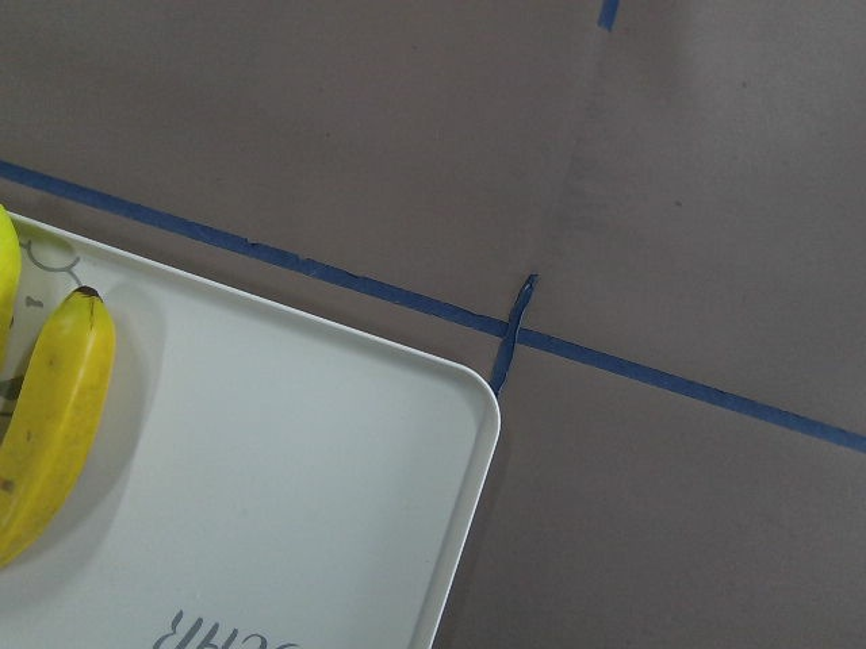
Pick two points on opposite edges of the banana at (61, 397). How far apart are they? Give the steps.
Actual span ≈ 14.7 cm
Edge pixels: (6, 563), (97, 294)
Apparent span = sqrt((97 - 6)^2 + (563 - 294)^2) = 284 px
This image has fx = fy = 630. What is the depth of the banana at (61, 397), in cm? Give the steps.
Depth = focal length * actual span / apparent span = 630 * 14.7 / 284 = 32.6 cm
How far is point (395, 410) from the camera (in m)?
0.372
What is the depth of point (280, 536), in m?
0.362
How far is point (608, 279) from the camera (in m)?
0.390
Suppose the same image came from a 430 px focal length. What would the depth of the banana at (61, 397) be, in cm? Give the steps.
Depth = focal length * actual span / apparent span = 430 * 14.7 / 284 = 22.3 cm
